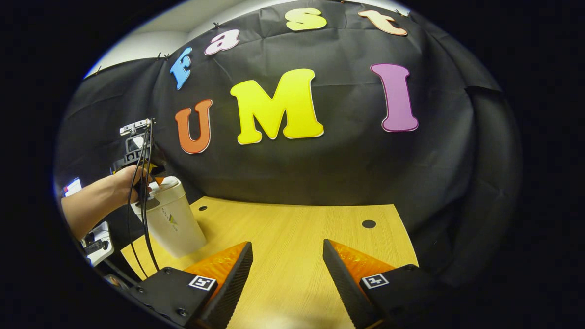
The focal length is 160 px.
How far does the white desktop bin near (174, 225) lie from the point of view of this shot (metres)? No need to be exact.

0.36 metres or so.

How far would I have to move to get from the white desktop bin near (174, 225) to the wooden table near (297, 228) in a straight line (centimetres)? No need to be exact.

roughly 45 centimetres

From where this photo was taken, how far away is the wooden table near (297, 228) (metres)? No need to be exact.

It's roughly 0.55 metres from the lens.

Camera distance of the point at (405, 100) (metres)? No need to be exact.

I'd estimate 0.40 metres.

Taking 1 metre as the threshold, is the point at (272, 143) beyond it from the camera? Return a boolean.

false

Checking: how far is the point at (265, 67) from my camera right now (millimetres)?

Roughly 507 millimetres.

